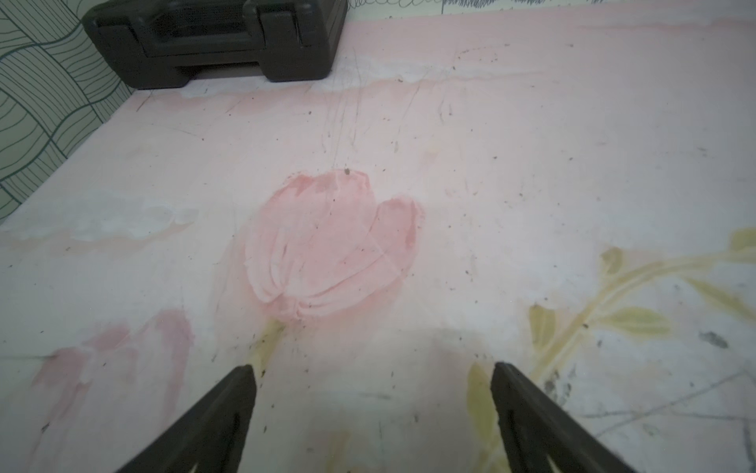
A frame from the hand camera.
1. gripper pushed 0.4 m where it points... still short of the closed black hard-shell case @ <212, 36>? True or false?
false
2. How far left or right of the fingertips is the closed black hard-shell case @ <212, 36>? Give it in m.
left by 0.154 m
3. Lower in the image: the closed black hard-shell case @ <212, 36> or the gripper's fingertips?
the gripper's fingertips
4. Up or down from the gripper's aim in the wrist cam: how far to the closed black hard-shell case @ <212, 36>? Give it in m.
up by 0.128 m
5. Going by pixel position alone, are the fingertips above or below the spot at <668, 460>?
above
